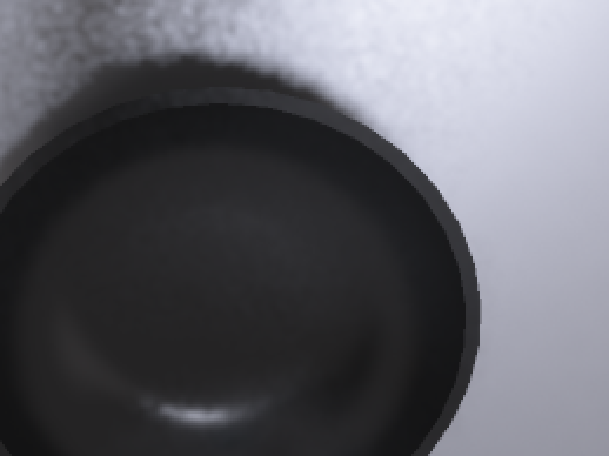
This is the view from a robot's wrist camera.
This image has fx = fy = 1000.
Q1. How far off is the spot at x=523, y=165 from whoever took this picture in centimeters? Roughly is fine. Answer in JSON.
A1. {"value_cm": 22}

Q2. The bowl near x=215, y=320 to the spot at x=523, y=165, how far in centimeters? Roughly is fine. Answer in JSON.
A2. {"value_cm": 7}

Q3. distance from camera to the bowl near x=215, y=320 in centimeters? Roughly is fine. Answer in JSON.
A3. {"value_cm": 22}

